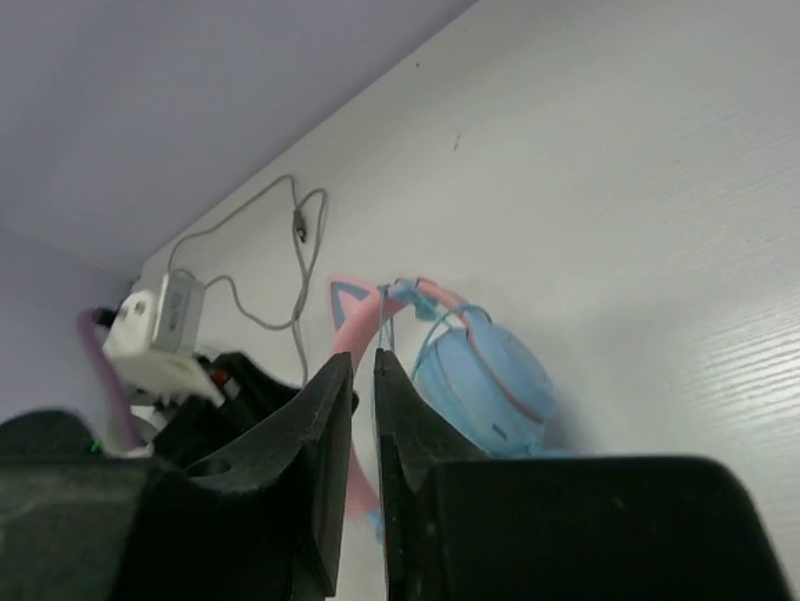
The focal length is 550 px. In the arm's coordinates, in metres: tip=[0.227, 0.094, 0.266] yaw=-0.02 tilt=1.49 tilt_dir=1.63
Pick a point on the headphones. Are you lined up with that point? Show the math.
Headphones: pixel (476, 374)
Spot straight below the gripper: (667, 510)
Gap right in the image ≈ -0.052 m
Gap up in the image ≈ 0.065 m
Image right, in the arm's axes = (cos(yaw), sin(yaw)) = (cos(-0.02), sin(-0.02)) = (1.000, -0.020)
Image up, in the arm's axes = (-sin(yaw), cos(yaw)) = (0.020, 1.000)
Move = gap right · image right + gap up · image up = -0.052 · (1.000, -0.020) + 0.065 · (0.020, 1.000) = (-0.051, 0.066) m
Target = tip + move = (0.227, 0.094) + (-0.051, 0.066) = (0.176, 0.160) m
Distance to move = √((-0.051)² + 0.066²) = 0.083 m
Lined up (within 0.02 m)? 0.083 ≥ 0.02, so no
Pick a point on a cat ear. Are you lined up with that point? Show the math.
Cat ear: pixel (349, 291)
Spot straight below the gripper: (667, 510)
Gap right in the image ≈ -0.142 m
Gap up in the image ≈ 0.154 m
Image right, in the arm's axes = (cos(yaw), sin(yaw)) = (cos(-0.02), sin(-0.02)) = (1.000, -0.020)
Image up, in the arm's axes = (-sin(yaw), cos(yaw)) = (0.020, 1.000)
Move = gap right · image right + gap up · image up = -0.142 · (1.000, -0.020) + 0.154 · (0.020, 1.000) = (-0.139, 0.157) m
Target = tip + move = (0.227, 0.094) + (-0.139, 0.157) = (0.088, 0.251) m
Distance to move = √((-0.139)² + 0.157²) = 0.210 m
Lined up (within 0.02 m)? 0.210 ≥ 0.02, so no
